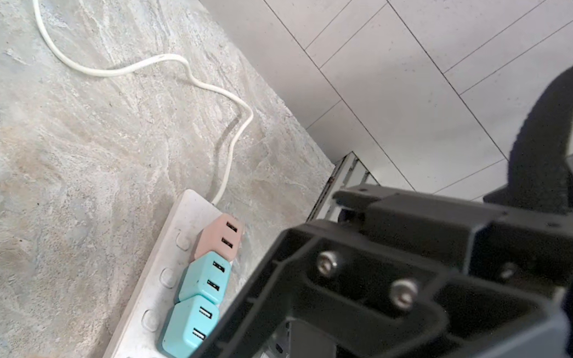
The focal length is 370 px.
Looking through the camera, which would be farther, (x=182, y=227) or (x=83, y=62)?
(x=83, y=62)

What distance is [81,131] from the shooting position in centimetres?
35.1

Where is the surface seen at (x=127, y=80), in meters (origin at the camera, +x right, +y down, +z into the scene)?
(-0.192, -0.112, 0.429)

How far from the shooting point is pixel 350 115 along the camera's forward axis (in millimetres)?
700

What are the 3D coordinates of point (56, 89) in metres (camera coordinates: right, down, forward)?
(-0.240, -0.091, 0.354)

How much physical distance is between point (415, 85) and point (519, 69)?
11.6 centimetres

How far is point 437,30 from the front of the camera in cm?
61.3

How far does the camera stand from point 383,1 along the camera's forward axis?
61.5 cm

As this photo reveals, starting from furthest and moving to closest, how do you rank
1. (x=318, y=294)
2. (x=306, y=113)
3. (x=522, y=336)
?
(x=306, y=113), (x=318, y=294), (x=522, y=336)

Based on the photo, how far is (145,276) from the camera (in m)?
0.303

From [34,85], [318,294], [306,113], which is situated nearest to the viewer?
[318,294]

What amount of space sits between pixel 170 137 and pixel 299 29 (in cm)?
32.0

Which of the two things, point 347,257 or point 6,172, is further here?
point 6,172

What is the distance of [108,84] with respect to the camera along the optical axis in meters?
0.407

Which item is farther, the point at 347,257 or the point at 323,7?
the point at 323,7

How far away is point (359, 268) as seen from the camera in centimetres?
10.2

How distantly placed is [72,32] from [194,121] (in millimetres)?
173

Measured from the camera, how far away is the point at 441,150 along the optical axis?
2.246 feet

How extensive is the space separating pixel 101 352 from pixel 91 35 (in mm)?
344

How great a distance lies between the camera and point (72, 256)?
0.287 meters

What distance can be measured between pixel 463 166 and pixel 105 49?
56.2 cm

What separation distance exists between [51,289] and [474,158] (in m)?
0.631

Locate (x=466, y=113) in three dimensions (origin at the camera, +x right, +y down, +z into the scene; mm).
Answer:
(246, -81, 651)
